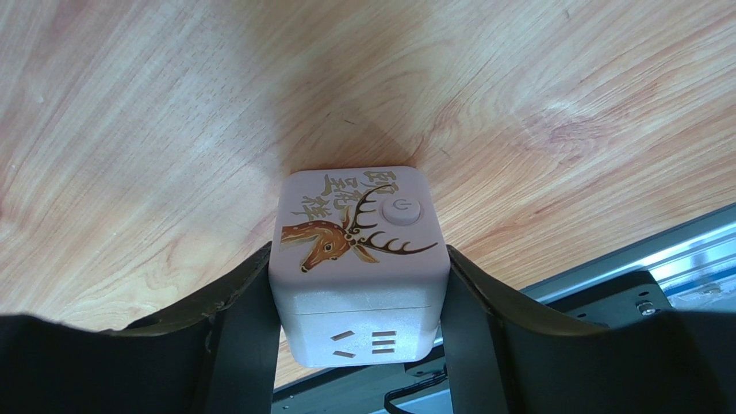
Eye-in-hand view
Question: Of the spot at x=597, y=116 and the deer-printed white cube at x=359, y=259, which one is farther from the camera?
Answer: The spot at x=597, y=116.

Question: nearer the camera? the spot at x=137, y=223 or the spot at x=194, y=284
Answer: The spot at x=137, y=223.

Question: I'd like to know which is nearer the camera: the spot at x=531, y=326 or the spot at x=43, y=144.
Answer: The spot at x=531, y=326.

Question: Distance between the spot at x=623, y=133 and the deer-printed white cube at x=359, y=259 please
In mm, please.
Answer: 121 mm.

